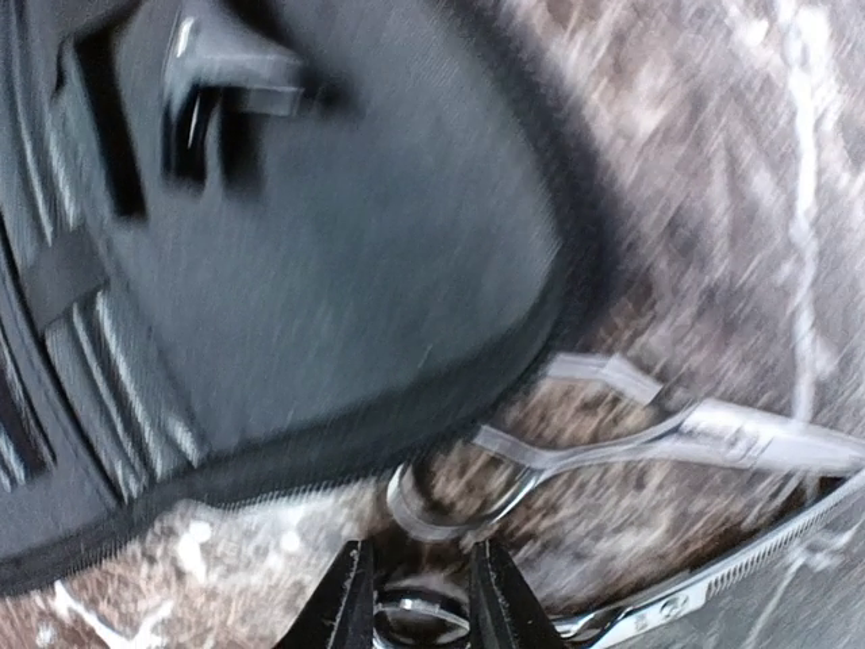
Turning the photo upside down by flipping it top to bottom, on which side would the scissors near (x=707, y=431) appear, left or right?
Answer:
right
In a horizontally flipped print of this photo, which half, right or left, should you tell a friend to check for the part of the black case near (x=265, y=294)?
Answer:
right
